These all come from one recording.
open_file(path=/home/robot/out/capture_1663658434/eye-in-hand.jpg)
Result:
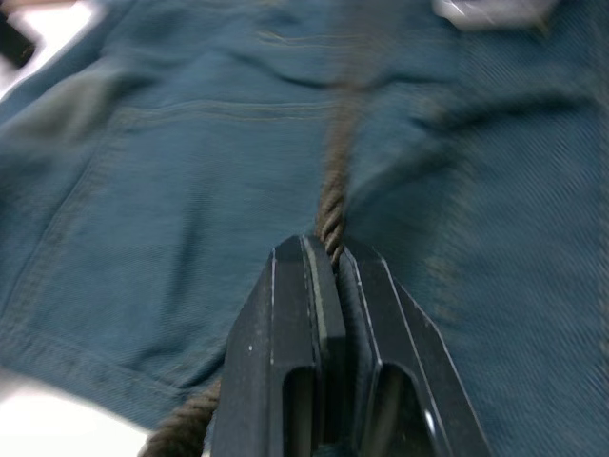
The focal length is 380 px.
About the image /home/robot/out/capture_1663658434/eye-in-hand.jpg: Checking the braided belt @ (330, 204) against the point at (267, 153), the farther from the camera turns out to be the point at (267, 153).
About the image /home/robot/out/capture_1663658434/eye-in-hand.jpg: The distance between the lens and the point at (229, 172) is 7.8 inches.
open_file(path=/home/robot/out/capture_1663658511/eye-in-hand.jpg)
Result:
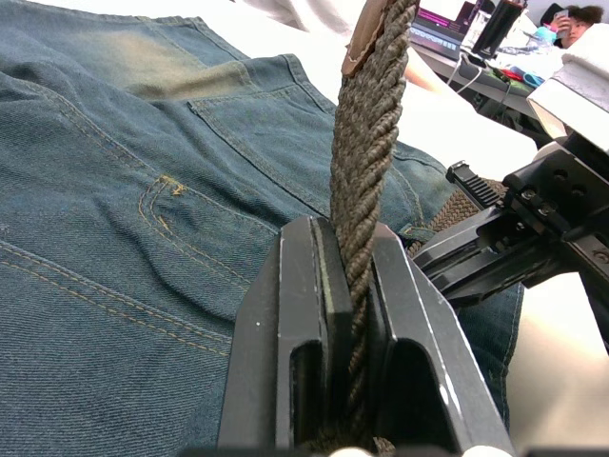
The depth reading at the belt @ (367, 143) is 2.8 inches.
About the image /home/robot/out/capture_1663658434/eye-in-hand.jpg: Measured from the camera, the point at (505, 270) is 4.4 inches away.
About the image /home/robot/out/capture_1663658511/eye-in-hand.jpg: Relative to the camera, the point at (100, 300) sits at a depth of 6.3 inches.
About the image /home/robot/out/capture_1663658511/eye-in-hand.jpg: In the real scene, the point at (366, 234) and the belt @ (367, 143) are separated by 0.7 inches, point to point.
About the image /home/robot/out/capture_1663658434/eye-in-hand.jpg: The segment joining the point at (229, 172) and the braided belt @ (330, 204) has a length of 4.5 inches.
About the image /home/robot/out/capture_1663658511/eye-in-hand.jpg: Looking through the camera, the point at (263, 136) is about 12.5 inches away.
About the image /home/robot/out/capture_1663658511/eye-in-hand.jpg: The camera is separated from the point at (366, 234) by 2.6 inches.
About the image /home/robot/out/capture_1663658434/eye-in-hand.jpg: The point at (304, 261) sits 3.0 inches from the camera.
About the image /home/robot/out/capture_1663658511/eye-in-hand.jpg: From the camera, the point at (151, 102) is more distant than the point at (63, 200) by 3.8 inches.
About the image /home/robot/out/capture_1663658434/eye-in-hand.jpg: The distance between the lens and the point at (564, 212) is 4.4 inches.
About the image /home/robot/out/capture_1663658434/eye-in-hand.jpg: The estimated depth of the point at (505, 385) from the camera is 4.1 inches.
